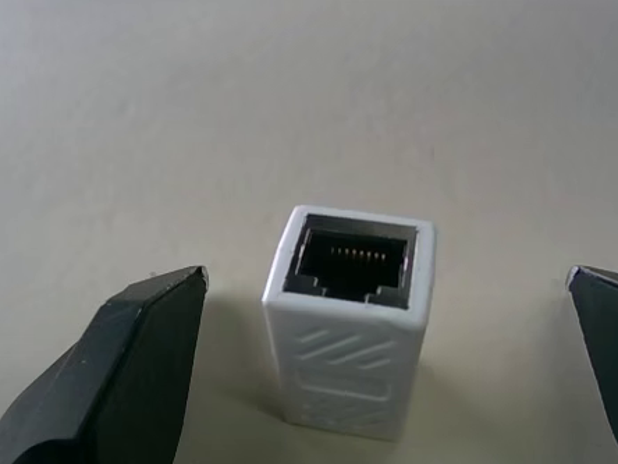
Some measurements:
<question>Estimate how far from the lens point <302, 273> is. In centimeters, please.</question>
<answer>Roughly 8.2 centimetres.</answer>
<question>Work out how far the white coupler seen at <350, 319> is from the camera's viewpoint. In centimeters, please.</question>
<answer>7.5 centimetres or so.</answer>
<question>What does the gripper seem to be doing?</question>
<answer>Lining up to grasp an object</answer>
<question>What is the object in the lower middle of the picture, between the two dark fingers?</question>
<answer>It is a white Ethernet coupler with its socket facing up.</answer>
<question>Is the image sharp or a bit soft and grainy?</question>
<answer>A bit soft and grainy</answer>
